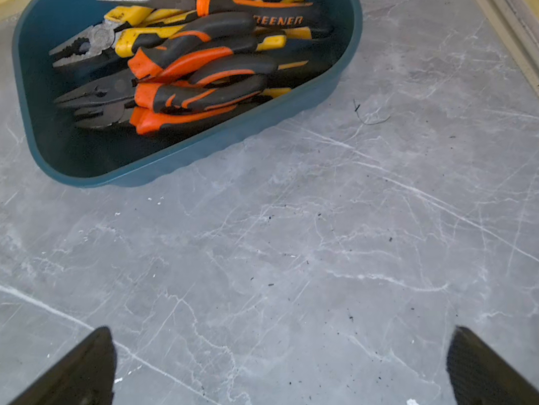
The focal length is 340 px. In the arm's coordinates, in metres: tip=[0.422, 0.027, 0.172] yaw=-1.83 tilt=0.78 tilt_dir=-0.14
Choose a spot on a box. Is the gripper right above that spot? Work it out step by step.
Box: pixel (26, 57)
Going straight down, the gripper lands at: (300, 298)
Gap right in the image ≈ -0.203 m
Gap up in the image ≈ 0.159 m
Image right, in the arm's axes = (cos(yaw), sin(yaw)) = (cos(-1.83), sin(-1.83)) = (-0.256, -0.967)
Image up, in the arm's axes = (-sin(yaw), cos(yaw)) = (0.967, -0.256)
Move = gap right × image right + gap up × image up = -0.203 × (-0.256, -0.967) + 0.159 × (0.967, -0.256) = (0.206, 0.156) m
Goal = tip + move = (0.422, 0.027) + (0.206, 0.156) = (0.628, 0.183) m
Distance to move = √(0.206² + 0.156²) = 0.258 m
Lined up (within 0.02 m)? 0.258 ≥ 0.02, so no
